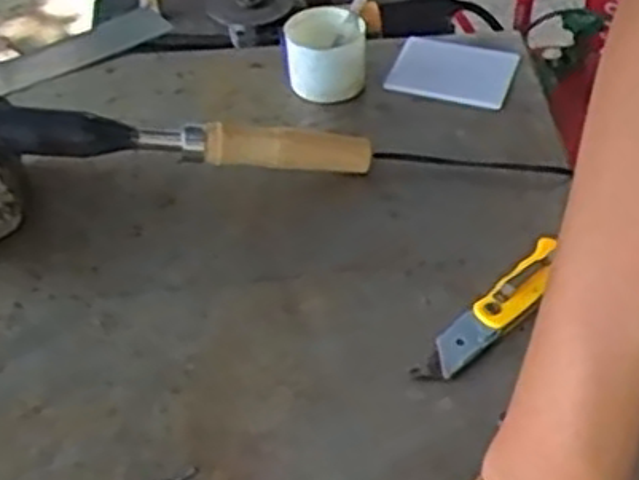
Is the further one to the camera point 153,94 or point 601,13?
point 601,13

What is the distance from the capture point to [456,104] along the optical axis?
78.0cm

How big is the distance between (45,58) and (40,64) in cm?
1.4

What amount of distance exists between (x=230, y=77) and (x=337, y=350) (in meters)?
0.311

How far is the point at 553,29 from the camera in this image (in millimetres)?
1264

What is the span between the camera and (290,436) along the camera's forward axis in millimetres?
549

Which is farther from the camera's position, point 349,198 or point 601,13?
point 601,13

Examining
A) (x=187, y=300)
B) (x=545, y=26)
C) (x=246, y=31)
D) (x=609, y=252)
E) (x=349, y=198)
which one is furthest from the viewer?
(x=545, y=26)

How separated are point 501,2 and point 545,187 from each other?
1795 mm

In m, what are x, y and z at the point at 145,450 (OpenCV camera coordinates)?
(-0.099, 0.121, 0.553)

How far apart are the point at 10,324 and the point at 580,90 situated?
89.3 centimetres

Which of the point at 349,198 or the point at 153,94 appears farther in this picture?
the point at 153,94

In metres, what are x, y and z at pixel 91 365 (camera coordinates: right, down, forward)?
(-0.140, 0.078, 0.596)

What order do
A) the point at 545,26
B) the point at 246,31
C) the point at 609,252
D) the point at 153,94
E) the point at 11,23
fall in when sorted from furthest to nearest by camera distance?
the point at 11,23 > the point at 545,26 > the point at 246,31 > the point at 153,94 > the point at 609,252

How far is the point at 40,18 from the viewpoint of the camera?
2.344 metres

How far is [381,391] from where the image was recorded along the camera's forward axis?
1.865 feet

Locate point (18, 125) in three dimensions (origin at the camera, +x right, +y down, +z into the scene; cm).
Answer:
(-19.7, -7.5, 64.5)

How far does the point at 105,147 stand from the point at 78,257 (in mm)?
78

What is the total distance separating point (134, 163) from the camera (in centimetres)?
73.3

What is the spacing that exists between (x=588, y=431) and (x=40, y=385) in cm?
36.5

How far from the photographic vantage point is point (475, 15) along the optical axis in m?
1.147

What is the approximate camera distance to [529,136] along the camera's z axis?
2.413 feet

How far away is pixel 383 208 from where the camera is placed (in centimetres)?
68.6
